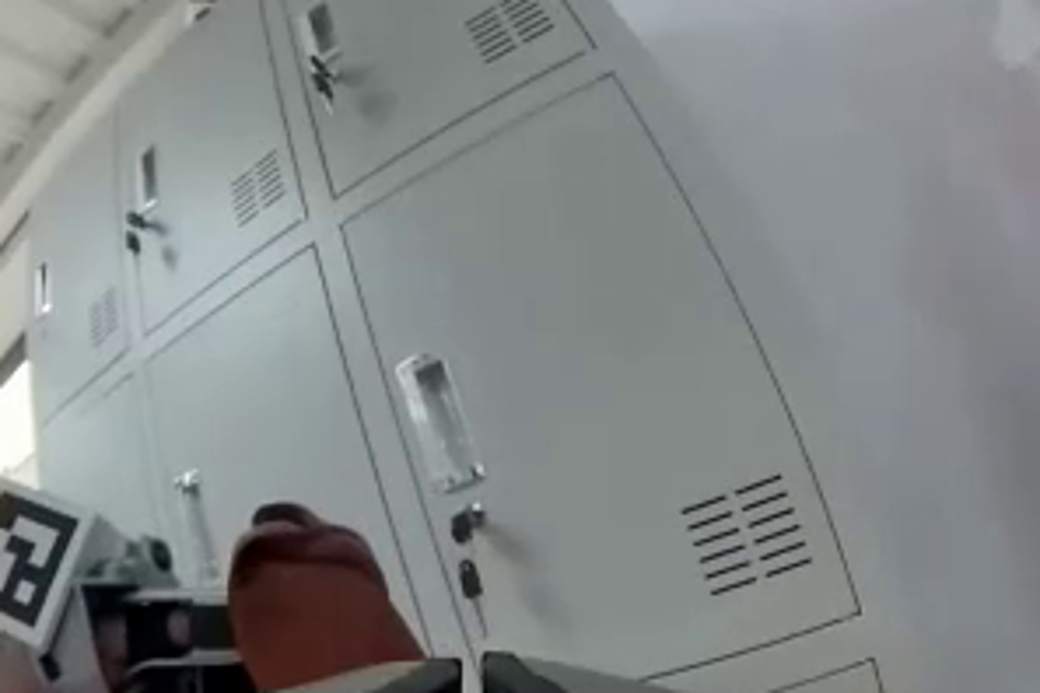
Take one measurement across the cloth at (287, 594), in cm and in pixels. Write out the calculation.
Actual size ≈ 6.5 cm
Edges: (228, 607), (379, 574)
Size in pixels = √((379 − 228)² + (607 − 574)²) = 155 px
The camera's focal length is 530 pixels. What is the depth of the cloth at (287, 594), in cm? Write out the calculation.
Distance from the camera = focal length × actual size / size in pixels = 530 × 6.5 / 155 = 22.2 cm
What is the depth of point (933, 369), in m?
0.561
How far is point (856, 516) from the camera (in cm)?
26.9
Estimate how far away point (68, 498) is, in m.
0.591
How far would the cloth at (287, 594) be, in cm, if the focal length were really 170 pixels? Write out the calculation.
Distance from the camera = focal length × actual size / size in pixels = 170 × 6.5 / 155 = 7.1 cm
